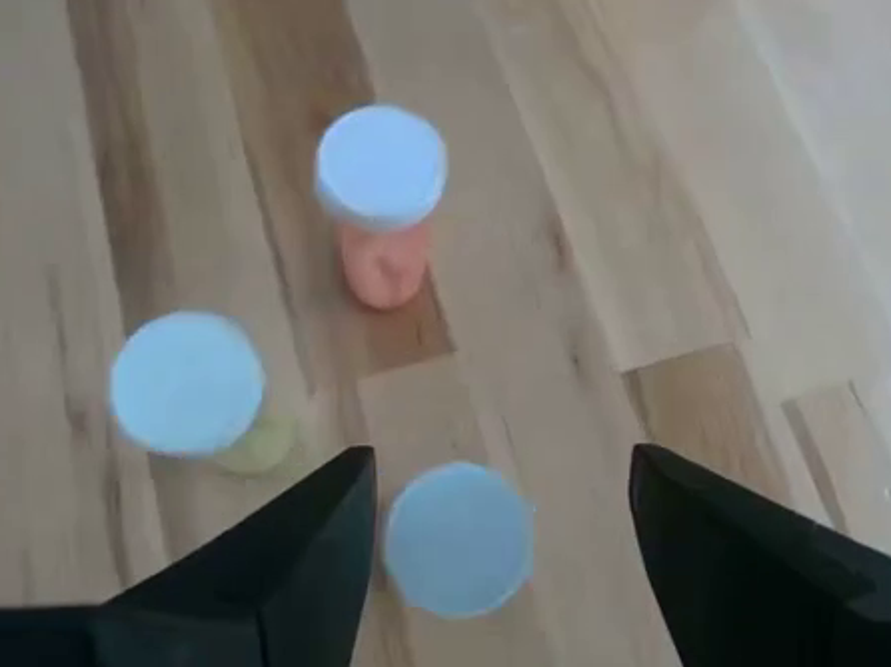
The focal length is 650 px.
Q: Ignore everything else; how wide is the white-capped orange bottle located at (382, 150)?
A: 2.2cm.
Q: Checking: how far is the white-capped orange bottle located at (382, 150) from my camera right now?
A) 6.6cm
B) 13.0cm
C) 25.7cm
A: B)
